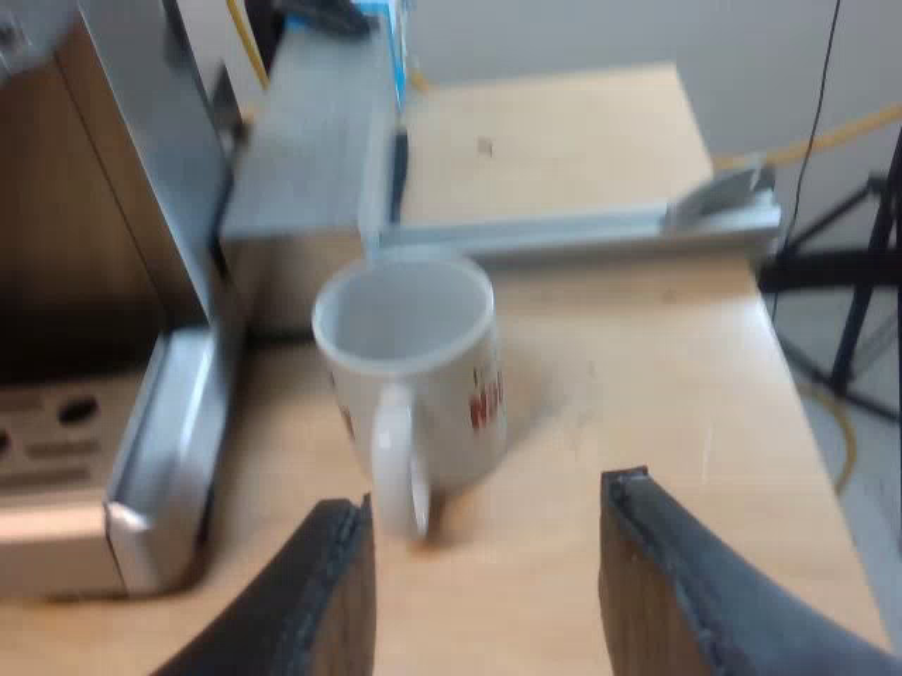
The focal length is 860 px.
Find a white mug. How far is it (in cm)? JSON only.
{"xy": [405, 331], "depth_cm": 42.6}
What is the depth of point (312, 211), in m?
0.468
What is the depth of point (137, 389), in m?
0.412
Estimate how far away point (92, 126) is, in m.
0.374
